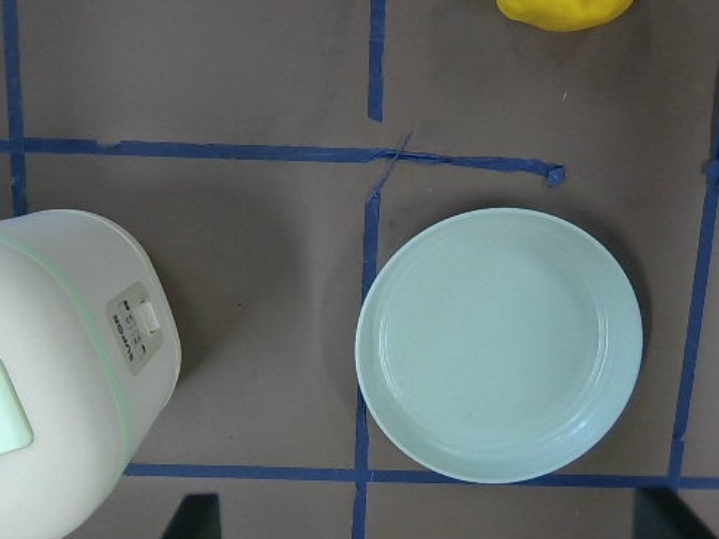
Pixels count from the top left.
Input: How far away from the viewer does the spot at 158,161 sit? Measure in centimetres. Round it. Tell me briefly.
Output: Somewhere near 47 cm.
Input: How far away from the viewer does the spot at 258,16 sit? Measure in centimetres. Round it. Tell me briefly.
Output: Somewhere near 45 cm.
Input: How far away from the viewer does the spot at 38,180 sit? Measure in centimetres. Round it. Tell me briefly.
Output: Somewhere near 47 cm.
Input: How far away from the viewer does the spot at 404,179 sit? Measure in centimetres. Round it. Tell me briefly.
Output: Somewhere near 47 cm.
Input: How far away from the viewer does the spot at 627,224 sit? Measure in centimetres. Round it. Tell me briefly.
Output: Somewhere near 48 cm.
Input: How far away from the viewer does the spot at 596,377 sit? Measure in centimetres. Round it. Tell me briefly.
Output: Somewhere near 49 cm.
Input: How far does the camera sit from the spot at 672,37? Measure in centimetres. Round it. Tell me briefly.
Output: 45 cm or so.
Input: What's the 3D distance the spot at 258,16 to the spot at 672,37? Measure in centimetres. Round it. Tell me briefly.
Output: 28 cm or so.
